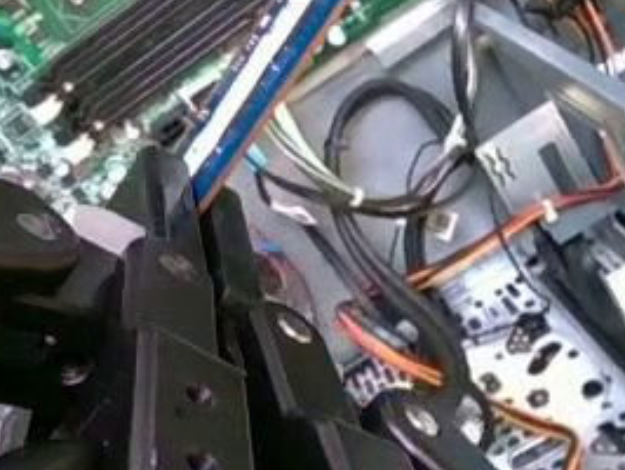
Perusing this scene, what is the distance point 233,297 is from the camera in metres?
0.130

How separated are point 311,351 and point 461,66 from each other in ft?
0.865

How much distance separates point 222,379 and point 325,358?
28 millimetres

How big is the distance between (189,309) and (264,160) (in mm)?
284

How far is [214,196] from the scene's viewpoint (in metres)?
0.153

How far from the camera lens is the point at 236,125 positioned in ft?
0.503

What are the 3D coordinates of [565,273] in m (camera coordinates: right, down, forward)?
(0.107, 0.017, 0.432)

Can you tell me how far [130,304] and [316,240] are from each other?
1.089 feet

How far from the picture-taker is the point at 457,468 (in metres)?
0.112

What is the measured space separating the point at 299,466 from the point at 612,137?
0.859 feet

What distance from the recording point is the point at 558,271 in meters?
0.438

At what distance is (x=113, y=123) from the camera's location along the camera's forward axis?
1.236 ft

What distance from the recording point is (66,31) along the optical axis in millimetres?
361

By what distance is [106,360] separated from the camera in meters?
0.100

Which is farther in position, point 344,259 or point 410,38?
point 344,259

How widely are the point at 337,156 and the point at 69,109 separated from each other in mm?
115

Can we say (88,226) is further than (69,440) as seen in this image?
Yes

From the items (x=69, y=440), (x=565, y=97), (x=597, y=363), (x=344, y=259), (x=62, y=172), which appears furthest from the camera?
(x=344, y=259)

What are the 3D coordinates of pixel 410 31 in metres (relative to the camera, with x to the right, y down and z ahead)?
(0.039, -0.084, 0.400)

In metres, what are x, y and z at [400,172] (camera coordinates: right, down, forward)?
(0.038, -0.028, 0.434)

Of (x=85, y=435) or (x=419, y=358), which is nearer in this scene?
(x=85, y=435)

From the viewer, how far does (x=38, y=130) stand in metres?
0.376

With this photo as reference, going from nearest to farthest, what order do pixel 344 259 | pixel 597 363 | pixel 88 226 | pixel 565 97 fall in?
pixel 88 226, pixel 565 97, pixel 597 363, pixel 344 259
